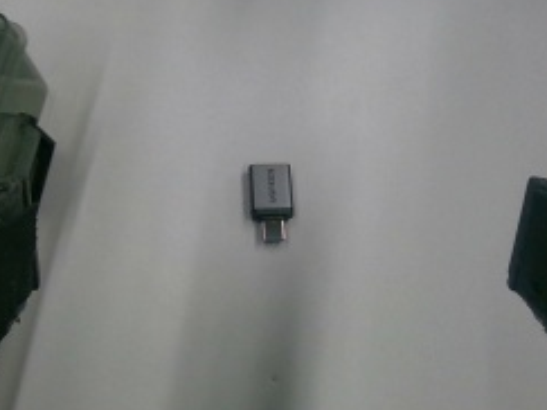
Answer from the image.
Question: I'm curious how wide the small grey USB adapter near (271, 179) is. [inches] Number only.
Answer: 0.5

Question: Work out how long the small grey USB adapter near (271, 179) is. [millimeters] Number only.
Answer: 26

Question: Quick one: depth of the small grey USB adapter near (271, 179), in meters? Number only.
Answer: 0.168

